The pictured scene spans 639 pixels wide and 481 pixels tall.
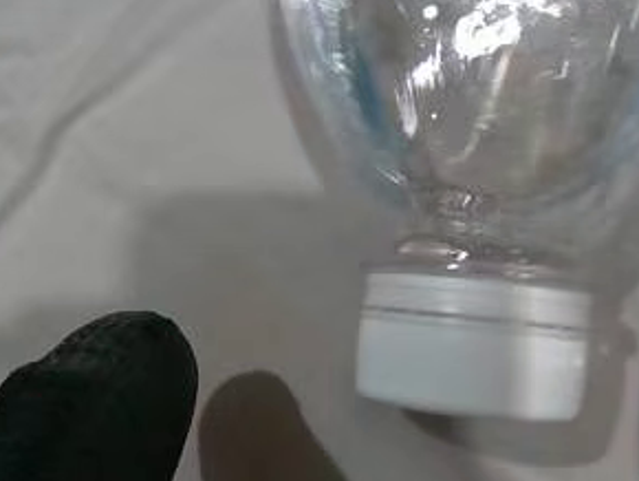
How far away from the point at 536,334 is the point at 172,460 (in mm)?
41

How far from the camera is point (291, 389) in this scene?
12.1cm

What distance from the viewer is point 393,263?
10.0 cm

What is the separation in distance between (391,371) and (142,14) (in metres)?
0.08

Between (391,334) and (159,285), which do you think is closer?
(391,334)

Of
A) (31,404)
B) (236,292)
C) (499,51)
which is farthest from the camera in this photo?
(236,292)

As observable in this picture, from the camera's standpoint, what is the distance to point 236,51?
140mm

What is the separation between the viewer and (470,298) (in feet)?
0.32

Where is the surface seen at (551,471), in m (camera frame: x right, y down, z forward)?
(0.029, 0.029, 0.108)

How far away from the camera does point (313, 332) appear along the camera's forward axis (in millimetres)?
123

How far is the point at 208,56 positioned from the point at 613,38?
68mm

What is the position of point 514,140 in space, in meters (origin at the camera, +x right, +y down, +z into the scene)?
(0.021, -0.011, 0.096)

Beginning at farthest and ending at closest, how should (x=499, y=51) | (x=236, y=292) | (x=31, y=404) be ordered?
(x=236, y=292) > (x=499, y=51) > (x=31, y=404)

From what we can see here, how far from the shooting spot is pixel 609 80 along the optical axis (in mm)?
95

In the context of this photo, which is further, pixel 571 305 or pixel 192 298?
pixel 192 298

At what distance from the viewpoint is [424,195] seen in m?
0.10

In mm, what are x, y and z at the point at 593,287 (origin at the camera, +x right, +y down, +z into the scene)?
(35, 6, 111)

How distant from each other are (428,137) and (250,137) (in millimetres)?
44

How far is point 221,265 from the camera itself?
0.430ft

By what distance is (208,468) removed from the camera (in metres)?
0.12

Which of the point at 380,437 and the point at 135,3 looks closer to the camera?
the point at 380,437

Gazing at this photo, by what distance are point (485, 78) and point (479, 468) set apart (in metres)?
0.05
